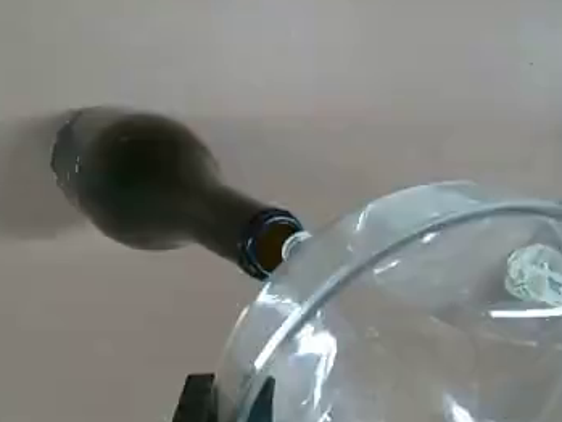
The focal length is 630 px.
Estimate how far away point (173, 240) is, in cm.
32.9
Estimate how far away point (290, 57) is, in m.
0.559
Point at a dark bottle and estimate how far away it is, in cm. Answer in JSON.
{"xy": [136, 169], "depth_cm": 34.5}
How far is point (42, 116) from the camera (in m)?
0.476
